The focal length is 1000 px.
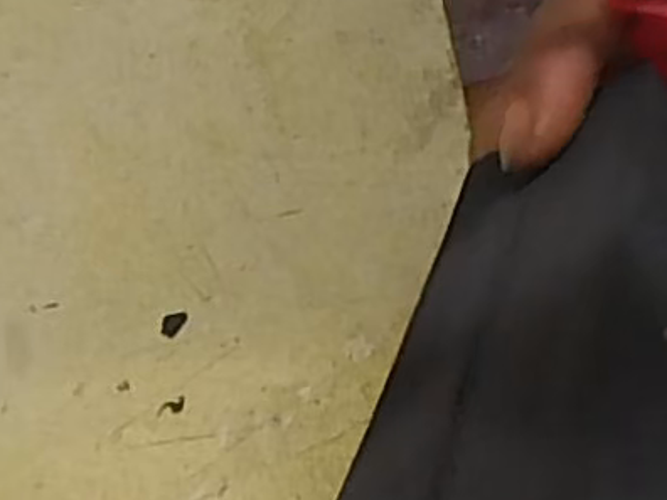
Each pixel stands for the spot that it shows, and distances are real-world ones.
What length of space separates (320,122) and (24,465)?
122 millimetres

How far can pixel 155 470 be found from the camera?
0.26m

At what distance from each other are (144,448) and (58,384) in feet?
0.10

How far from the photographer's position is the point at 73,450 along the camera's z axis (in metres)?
0.27

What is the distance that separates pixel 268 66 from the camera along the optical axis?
11.71 inches

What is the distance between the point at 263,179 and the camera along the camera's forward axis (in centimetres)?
28.6

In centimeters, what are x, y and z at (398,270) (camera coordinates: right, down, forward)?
(1.8, 0.6, 27.7)

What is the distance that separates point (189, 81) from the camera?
11.70 inches

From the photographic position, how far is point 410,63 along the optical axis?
298mm

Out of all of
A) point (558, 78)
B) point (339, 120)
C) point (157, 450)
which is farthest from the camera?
point (339, 120)

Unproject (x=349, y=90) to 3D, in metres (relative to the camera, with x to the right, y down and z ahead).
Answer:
(0.005, -0.048, 0.295)

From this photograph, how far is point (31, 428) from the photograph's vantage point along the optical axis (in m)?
0.27

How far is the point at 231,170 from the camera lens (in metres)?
0.29

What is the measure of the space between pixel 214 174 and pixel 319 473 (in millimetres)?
89

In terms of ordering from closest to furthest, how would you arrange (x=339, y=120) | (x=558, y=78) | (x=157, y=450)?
(x=558, y=78)
(x=157, y=450)
(x=339, y=120)

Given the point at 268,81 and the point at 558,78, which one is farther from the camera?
the point at 268,81

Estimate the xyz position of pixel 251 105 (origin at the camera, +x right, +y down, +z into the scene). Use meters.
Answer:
(-0.024, -0.043, 0.294)

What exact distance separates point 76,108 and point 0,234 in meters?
0.04

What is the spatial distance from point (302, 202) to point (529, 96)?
13.1 centimetres

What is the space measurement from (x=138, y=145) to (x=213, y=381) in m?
0.07

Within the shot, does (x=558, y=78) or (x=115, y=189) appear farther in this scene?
(x=115, y=189)

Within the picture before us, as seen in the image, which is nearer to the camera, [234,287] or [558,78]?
[558,78]

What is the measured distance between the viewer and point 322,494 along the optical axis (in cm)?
26.1
